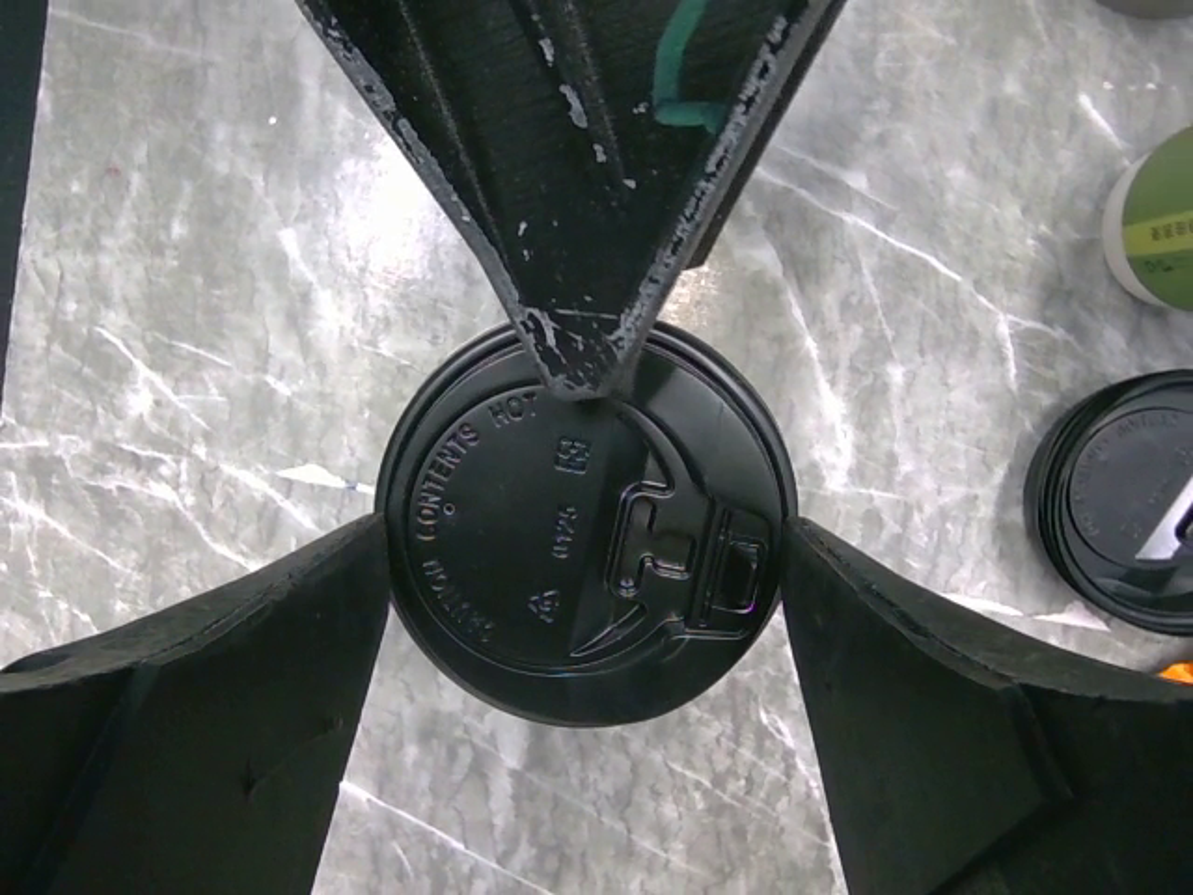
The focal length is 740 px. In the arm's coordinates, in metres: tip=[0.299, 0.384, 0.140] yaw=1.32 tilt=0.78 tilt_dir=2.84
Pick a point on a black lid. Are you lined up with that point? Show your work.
Black lid: at (586, 549)
Going straight down, the gripper lands at: (584, 534)
Error right in the image ≈ 0.000 m
Error up in the image ≈ -0.002 m
Image right, in the arm's axes = (cos(yaw), sin(yaw)) = (cos(1.32), sin(1.32)) = (0.248, 0.969)
Image up, in the arm's axes = (-sin(yaw), cos(yaw)) = (-0.969, 0.248)
Move = error right · image right + error up · image up = 0.000 · (0.248, 0.969) + (-0.002) · (-0.969, 0.248) = (0.002, 0.000) m
Goal = tip + move = (0.299, 0.384) + (0.002, 0.000) = (0.301, 0.384) m
Length of the move = √(0.002² + 0.000²) = 0.002 m
Lined up (within 0.02 m)? 0.002 < 0.02, so yes
